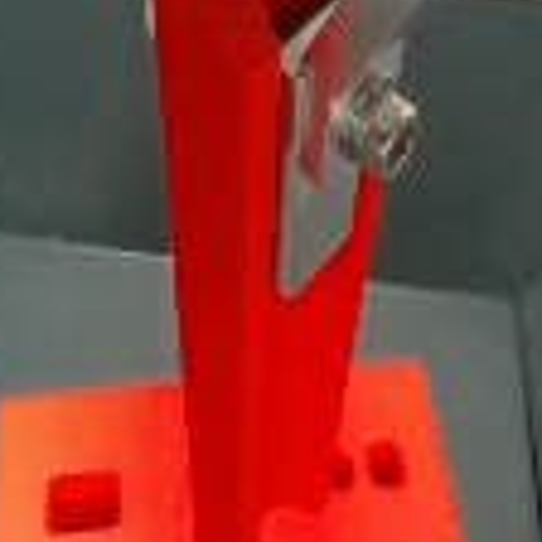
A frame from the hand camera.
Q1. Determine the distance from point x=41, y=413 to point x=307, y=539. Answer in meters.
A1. 0.145 meters

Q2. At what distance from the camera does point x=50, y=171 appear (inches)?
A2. 18.8 inches

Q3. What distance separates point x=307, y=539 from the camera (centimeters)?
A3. 36.2 centimeters

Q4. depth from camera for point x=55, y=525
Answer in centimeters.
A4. 38.0 centimeters

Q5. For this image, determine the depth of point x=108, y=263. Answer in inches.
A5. 19.5 inches

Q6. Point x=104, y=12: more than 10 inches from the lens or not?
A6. yep

